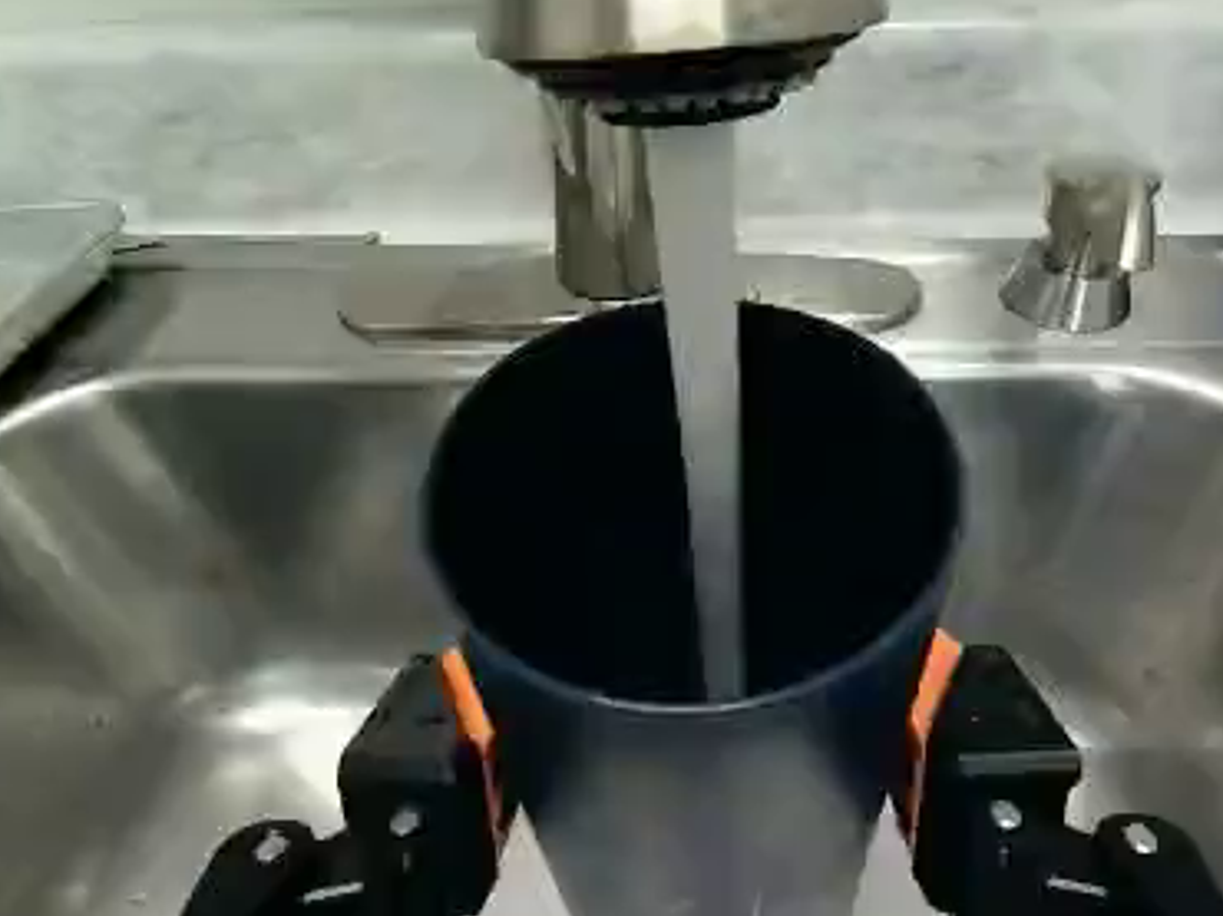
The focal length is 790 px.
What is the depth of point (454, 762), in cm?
12.3
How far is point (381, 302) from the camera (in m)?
0.363
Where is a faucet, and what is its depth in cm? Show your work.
Pixel: (1069, 279)
Edges: (1055, 329), (1123, 160)
Size in the image = sqrt((1123 - 1055)**2 + (329 - 160)**2) = 182 px
Real size ~ 6.8 cm
Distance = focal length * real size / size in the image = 790 * 6.8 / 182 = 29.5 cm
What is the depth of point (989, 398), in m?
0.325
